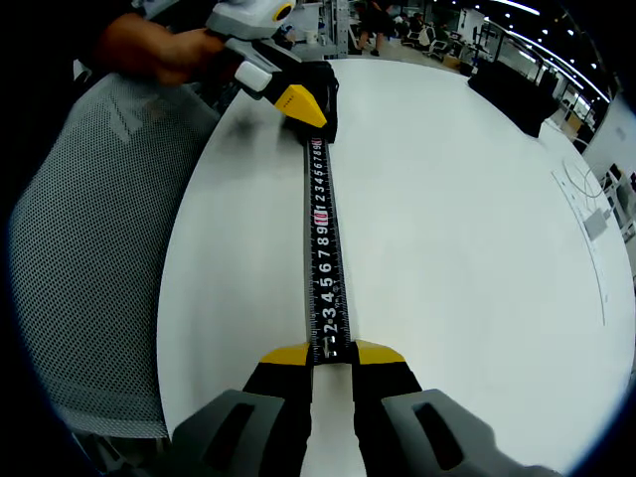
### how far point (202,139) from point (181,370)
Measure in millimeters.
approx. 298 mm

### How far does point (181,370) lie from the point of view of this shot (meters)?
approx. 0.115 m

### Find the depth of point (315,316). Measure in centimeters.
approx. 11.8 cm

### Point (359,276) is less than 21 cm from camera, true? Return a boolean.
true

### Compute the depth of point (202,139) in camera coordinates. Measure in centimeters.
approx. 24.9 cm

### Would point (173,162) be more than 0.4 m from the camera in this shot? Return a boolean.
false

